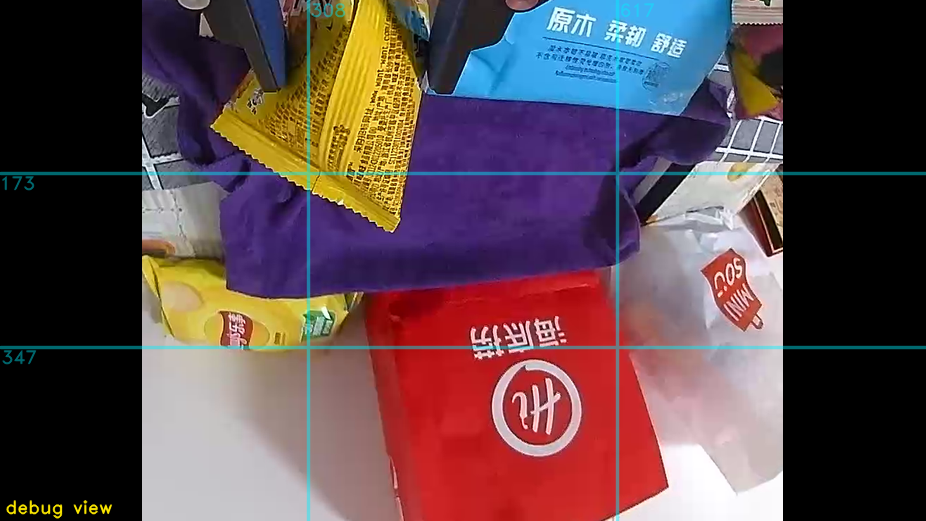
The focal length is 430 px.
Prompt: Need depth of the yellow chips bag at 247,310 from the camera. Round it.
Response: Approx. 33 centimeters

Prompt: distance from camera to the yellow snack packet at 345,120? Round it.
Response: Approx. 10 centimeters

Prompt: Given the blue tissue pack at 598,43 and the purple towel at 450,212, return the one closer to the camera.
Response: The blue tissue pack

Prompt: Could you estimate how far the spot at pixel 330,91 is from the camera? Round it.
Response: Approx. 9 centimeters

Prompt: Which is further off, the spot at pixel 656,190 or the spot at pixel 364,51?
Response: The spot at pixel 656,190

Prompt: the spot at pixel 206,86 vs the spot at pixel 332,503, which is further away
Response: The spot at pixel 332,503

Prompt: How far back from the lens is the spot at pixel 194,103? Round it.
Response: Approx. 16 centimeters

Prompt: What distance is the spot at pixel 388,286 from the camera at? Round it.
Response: Approx. 34 centimeters

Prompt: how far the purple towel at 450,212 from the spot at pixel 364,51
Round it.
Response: Approx. 23 centimeters

